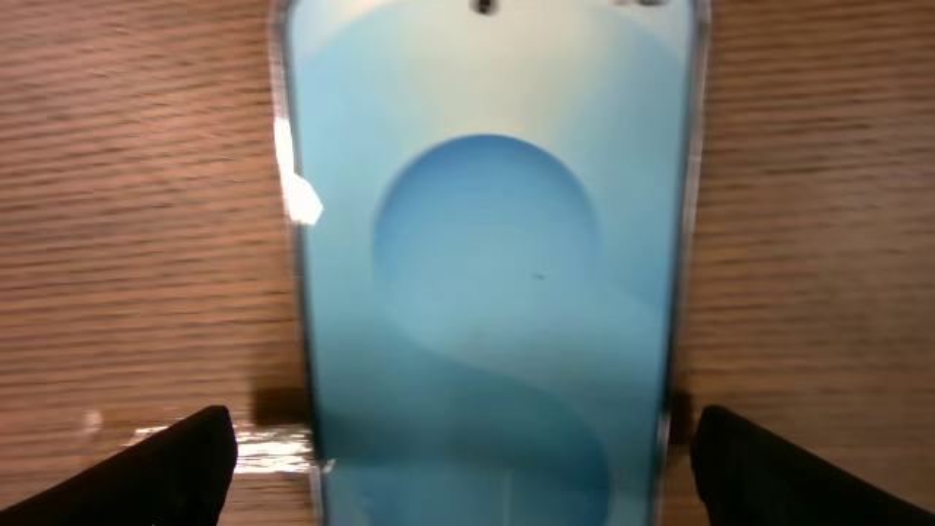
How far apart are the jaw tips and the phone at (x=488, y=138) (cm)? 5.7 centimetres.
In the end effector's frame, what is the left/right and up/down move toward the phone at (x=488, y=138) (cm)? 0.4 centimetres right, 5.6 centimetres up.
